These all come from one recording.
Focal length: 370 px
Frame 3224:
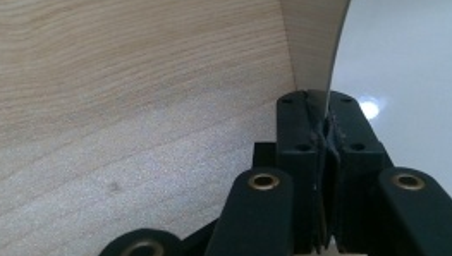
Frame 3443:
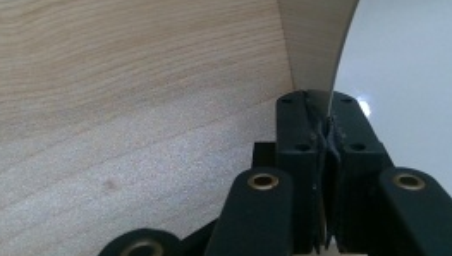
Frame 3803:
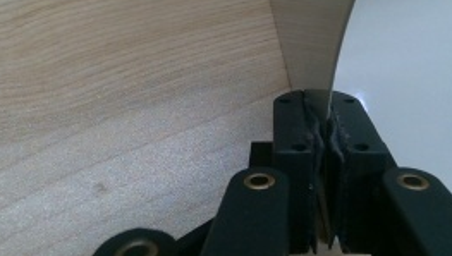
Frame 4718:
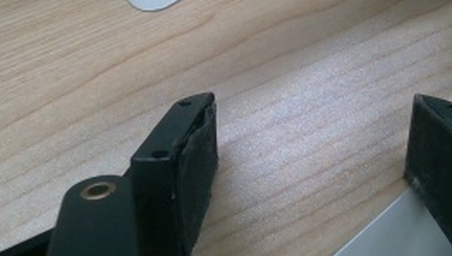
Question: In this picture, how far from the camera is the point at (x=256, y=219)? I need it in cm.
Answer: approximately 10.3cm

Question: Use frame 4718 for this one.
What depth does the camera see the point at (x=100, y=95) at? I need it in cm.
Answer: approximately 12.7cm

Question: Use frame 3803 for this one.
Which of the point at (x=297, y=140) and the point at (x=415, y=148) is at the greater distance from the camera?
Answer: the point at (x=415, y=148)

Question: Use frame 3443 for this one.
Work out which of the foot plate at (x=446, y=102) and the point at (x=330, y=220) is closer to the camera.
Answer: the point at (x=330, y=220)

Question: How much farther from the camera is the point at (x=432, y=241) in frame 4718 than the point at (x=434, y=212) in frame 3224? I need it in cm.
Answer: 3.6cm

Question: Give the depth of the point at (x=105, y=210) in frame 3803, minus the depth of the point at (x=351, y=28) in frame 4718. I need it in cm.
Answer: -2.4cm

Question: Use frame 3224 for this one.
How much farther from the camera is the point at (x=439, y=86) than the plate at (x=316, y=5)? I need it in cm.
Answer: approximately 3.6cm

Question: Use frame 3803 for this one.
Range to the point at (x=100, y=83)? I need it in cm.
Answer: approximately 12.2cm

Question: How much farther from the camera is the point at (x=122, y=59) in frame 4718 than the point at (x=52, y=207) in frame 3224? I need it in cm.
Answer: 2.6cm

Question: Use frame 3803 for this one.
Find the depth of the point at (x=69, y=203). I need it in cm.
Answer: approximately 10.5cm

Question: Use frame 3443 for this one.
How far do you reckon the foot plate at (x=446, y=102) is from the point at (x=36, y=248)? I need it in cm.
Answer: approximately 12.9cm

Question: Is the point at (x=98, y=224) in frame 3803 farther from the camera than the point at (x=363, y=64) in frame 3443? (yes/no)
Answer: no

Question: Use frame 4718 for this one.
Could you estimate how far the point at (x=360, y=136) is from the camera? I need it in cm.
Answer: approximately 11.0cm

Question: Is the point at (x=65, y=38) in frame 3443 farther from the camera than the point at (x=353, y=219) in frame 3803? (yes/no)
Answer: yes

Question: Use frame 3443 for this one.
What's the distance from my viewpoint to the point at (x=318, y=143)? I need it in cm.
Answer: approximately 8.2cm

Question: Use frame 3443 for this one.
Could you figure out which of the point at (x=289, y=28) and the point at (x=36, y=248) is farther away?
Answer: the point at (x=289, y=28)

